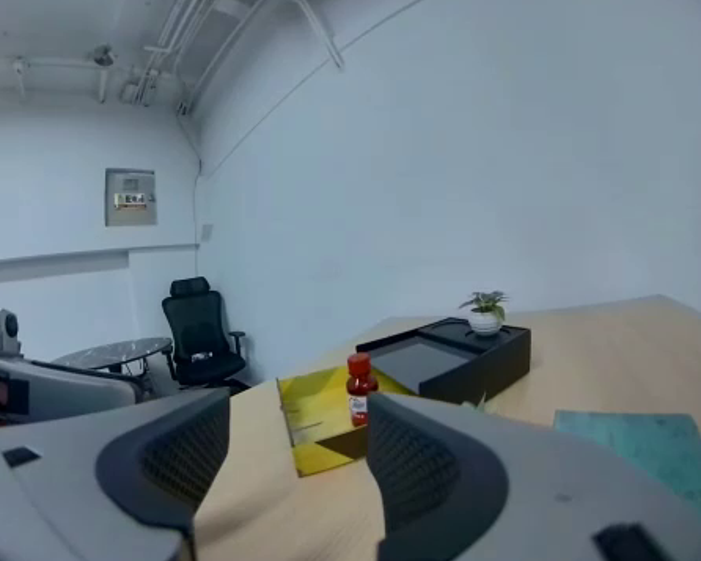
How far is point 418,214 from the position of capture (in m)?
0.95

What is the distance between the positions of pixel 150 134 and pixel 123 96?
511mm

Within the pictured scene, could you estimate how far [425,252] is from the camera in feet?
3.16

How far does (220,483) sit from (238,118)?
2.17 meters

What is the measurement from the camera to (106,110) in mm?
1193

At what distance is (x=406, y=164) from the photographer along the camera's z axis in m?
0.94

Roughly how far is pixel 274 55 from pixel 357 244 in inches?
58.95

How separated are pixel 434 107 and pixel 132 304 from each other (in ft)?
8.24

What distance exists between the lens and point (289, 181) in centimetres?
132.3

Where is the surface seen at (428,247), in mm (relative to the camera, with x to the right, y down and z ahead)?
(314, -130, 954)

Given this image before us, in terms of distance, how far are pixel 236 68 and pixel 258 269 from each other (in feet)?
5.90

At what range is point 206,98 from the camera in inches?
68.54

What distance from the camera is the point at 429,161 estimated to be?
888 millimetres

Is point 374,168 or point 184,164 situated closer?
point 374,168

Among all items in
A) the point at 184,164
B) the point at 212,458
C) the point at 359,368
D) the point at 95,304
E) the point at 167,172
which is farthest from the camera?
the point at 184,164

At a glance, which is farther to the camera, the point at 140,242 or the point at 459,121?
the point at 140,242

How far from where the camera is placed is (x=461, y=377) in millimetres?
317

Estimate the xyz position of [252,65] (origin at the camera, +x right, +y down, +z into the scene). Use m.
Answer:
(-0.676, -1.703, 1.346)

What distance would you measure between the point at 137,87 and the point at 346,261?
2605mm

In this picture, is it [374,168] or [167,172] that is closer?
[374,168]

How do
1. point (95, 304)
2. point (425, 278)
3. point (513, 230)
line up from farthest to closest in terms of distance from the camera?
1. point (95, 304)
2. point (425, 278)
3. point (513, 230)

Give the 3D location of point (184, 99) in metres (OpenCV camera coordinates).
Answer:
(-1.658, -1.964, 1.728)

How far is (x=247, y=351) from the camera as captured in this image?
1877 mm
